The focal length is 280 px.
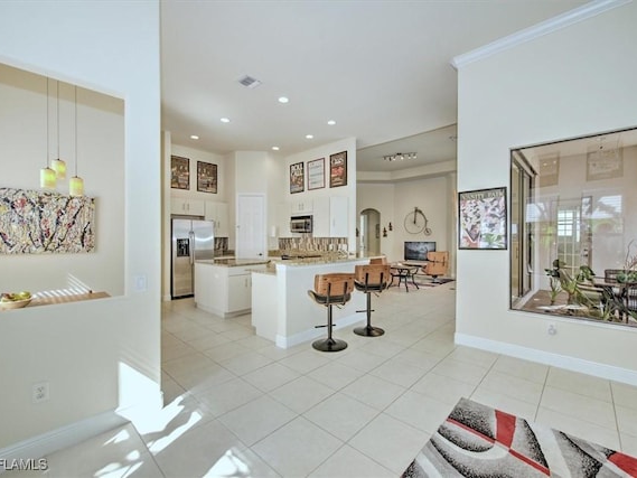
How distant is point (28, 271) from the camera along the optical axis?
3351 millimetres

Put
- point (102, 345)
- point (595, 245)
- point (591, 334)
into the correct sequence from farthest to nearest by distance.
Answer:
point (595, 245), point (591, 334), point (102, 345)

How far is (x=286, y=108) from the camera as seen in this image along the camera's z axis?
4807 millimetres

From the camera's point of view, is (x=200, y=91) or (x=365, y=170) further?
(x=365, y=170)

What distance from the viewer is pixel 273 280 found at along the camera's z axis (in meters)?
3.86

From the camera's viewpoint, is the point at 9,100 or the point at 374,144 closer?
the point at 9,100

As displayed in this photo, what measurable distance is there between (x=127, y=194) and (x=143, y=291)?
0.77 m

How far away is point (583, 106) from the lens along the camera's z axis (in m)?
2.79

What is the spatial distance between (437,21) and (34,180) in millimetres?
4774

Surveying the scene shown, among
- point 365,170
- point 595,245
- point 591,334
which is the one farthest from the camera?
point 365,170

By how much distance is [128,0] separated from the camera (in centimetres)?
222

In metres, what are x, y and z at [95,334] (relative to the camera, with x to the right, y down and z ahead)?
(-1.60, 0.69, 2.11)

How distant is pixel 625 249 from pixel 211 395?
16.1 ft

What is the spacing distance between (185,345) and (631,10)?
596 centimetres

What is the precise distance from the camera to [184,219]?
21.5ft

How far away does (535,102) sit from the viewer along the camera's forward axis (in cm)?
306

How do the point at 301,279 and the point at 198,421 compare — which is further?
the point at 301,279

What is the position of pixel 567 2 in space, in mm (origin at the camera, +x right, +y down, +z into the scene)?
(2393, -2270, 2633)

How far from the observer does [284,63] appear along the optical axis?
358 centimetres

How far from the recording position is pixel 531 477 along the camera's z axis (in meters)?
1.62

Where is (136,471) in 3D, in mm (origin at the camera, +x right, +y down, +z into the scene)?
(-1087, 1393, 1735)

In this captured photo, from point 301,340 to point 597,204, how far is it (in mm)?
4466

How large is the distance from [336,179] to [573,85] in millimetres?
4246
